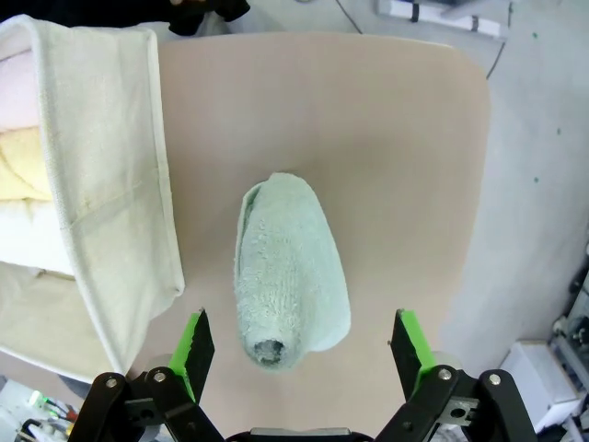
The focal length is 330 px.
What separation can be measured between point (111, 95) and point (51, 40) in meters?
0.071

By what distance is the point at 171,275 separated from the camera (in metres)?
0.314

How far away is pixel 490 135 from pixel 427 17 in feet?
1.664

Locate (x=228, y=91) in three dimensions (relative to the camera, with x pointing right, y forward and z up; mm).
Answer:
(-57, 266, 117)

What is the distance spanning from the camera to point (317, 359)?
1.257ft

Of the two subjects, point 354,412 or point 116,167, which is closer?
point 116,167

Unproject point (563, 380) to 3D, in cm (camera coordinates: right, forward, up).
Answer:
(138.6, 119.2, -78.5)

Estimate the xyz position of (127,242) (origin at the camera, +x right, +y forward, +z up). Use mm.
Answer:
(-125, 228, -10)

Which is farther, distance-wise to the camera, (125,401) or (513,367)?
(513,367)

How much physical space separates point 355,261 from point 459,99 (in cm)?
18.3

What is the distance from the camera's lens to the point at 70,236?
0.548ft

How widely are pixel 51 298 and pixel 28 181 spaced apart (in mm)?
155

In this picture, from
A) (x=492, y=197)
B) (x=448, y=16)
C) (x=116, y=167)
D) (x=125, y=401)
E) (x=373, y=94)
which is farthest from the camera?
(x=492, y=197)

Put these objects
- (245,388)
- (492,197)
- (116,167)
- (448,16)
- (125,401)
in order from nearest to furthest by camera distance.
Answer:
(125,401), (116,167), (245,388), (448,16), (492,197)

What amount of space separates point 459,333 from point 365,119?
1587mm

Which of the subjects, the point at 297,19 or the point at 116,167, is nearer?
the point at 116,167

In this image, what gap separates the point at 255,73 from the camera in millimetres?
259

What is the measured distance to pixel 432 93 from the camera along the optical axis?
0.840 ft

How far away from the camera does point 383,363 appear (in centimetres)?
38.2

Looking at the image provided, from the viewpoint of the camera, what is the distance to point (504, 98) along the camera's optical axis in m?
1.042

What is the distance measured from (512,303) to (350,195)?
5.194 feet

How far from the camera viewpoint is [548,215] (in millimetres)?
1216

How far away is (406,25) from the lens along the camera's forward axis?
971mm
